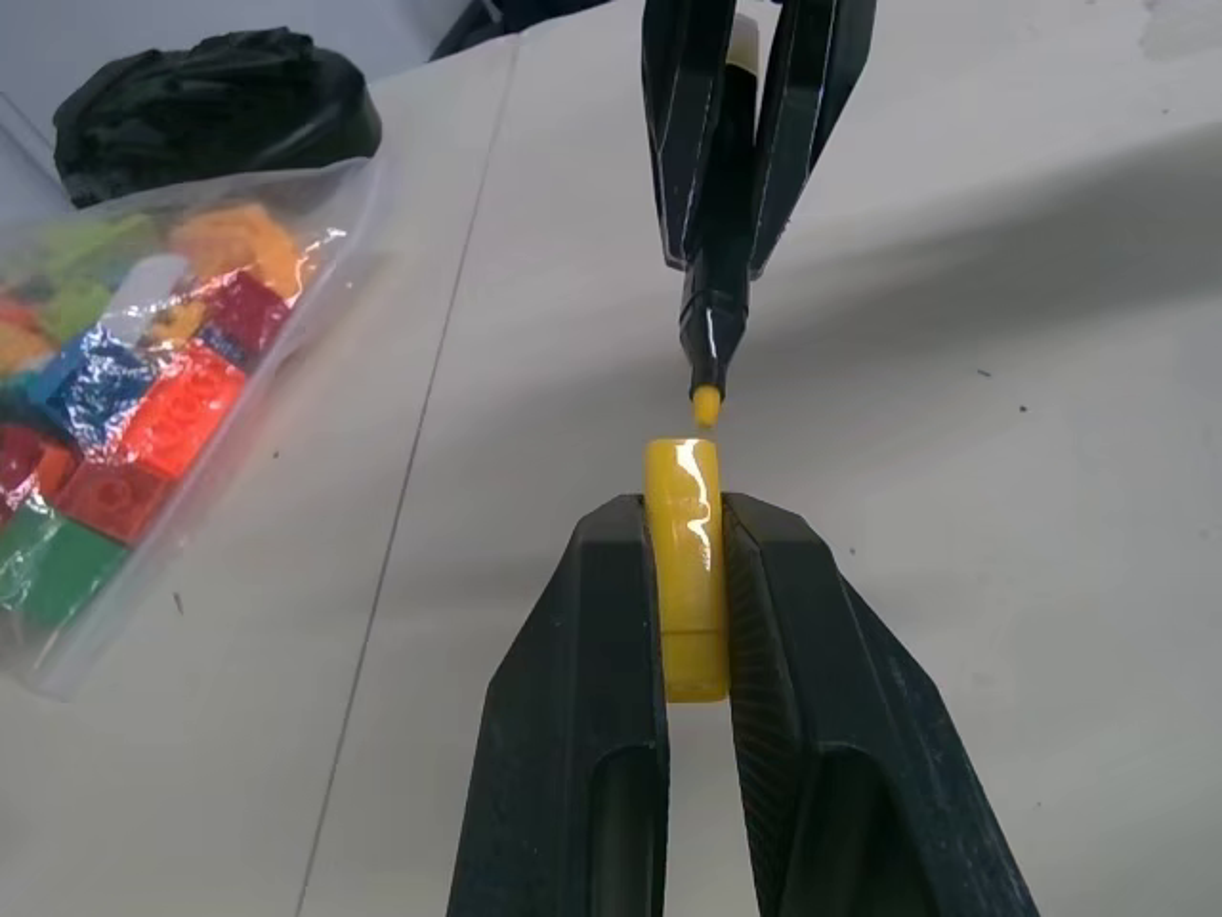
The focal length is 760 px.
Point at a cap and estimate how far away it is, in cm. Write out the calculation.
Position in the image: (688, 554)
Endpoints: (679, 439), (692, 702)
Size in pixels = √((692 − 679)² + (702 − 439)²) = 263 px
Physical size ≈ 3.2 cm
Distance = focal length × physical size ÷ size in pixels = 760 × 3.2 ÷ 263 = 9.2 cm
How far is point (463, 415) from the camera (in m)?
0.31
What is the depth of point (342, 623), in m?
0.26
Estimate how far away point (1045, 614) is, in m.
0.19
